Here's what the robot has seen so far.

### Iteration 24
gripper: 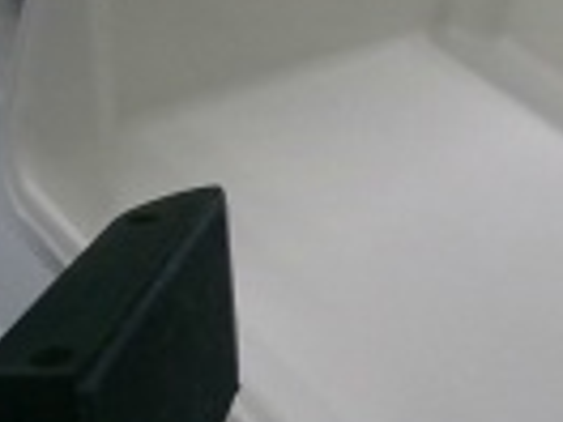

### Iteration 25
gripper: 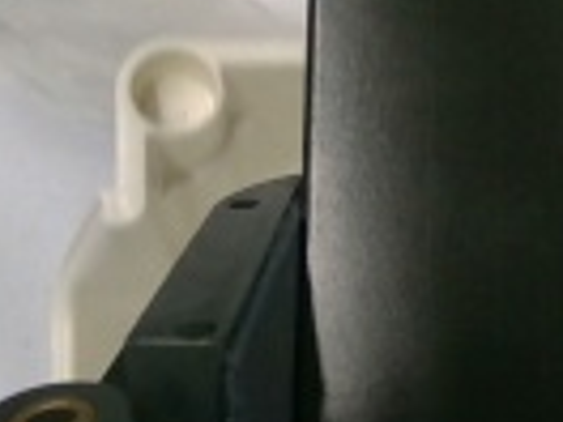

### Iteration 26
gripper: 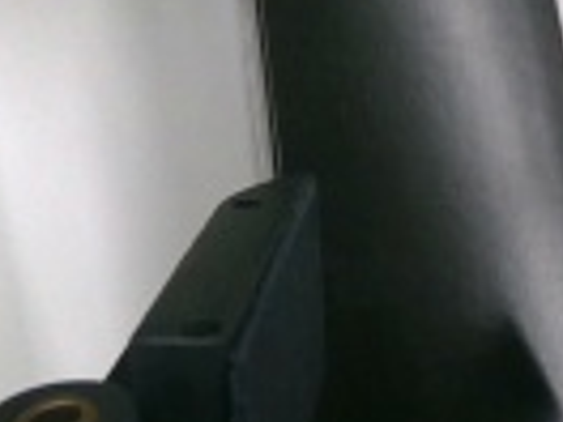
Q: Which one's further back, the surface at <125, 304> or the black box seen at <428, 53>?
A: The surface at <125, 304>
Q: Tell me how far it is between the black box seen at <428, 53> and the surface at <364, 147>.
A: Approx. 23 millimetres
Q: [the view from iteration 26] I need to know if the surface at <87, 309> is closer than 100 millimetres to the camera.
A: No
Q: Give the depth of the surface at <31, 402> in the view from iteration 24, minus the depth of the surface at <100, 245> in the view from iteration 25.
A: -115 millimetres
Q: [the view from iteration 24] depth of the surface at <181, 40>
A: Approx. 271 millimetres
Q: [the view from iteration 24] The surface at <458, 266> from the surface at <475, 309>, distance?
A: Approx. 16 millimetres
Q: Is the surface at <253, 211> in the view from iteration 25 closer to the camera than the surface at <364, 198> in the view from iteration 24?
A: Yes
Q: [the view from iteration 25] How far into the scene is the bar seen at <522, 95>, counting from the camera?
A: Approx. 90 millimetres
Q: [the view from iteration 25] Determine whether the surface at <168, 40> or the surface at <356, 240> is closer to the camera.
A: The surface at <356, 240>
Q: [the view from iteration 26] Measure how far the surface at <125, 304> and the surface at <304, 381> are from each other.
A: Approx. 99 millimetres
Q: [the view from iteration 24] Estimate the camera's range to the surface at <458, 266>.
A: Approx. 255 millimetres
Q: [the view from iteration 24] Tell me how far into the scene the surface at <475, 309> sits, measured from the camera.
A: Approx. 243 millimetres
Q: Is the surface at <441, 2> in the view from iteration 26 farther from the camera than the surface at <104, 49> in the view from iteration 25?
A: No
